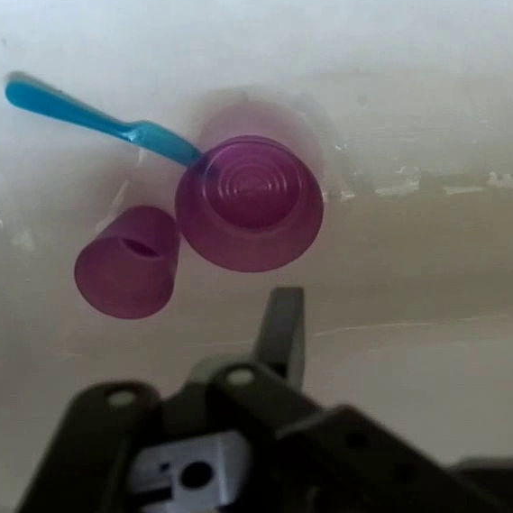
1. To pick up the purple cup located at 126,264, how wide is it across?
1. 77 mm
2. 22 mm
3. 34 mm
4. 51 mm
1
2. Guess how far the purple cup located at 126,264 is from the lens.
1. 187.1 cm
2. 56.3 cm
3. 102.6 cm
2
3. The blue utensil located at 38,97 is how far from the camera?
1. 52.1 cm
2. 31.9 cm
1
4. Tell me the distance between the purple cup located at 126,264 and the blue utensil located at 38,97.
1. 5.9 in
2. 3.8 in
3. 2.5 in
1
